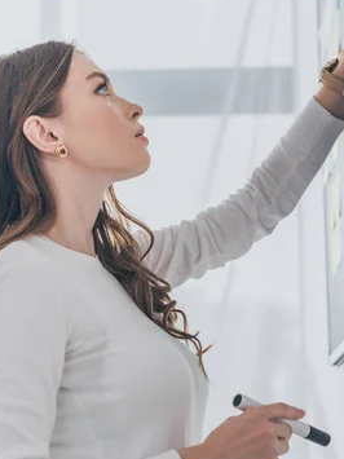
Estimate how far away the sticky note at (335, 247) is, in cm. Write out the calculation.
Opposite edges: (332, 222), (333, 274)
Real span ~ 10.1 cm
Apparent span = sqrt((333 - 332)**2 + (274 - 222)**2) = 52 px
Focal length ~ 880 px
Depth = focal length * real span / apparent span = 880 * 10.1 / 52 = 170.9 cm
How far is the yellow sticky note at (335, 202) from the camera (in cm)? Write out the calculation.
Opposite edges: (333, 175), (336, 226)
Real span ~ 9.8 cm
Apparent span = sqrt((336 - 333)**2 + (226 - 175)**2) = 51 px
Depth = focal length * real span / apparent span = 880 * 9.8 / 51 = 169.1 cm
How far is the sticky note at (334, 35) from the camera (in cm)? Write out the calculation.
Opposite edges: (337, 9), (331, 59)
Real span ~ 9.4 cm
Apparent span = sqrt((337 - 331)**2 + (59 - 9)**2) = 50 px
Depth = focal length * real span / apparent span = 880 * 9.4 / 50 = 165.4 cm
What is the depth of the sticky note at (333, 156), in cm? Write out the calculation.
Opposite edges: (337, 144), (328, 165)
Real span ~ 4.4 cm
Apparent span = sqrt((337 - 328)**2 + (165 - 144)**2) = 23 px
Depth = focal length * real span / apparent span = 880 * 4.4 / 23 = 168.3 cm
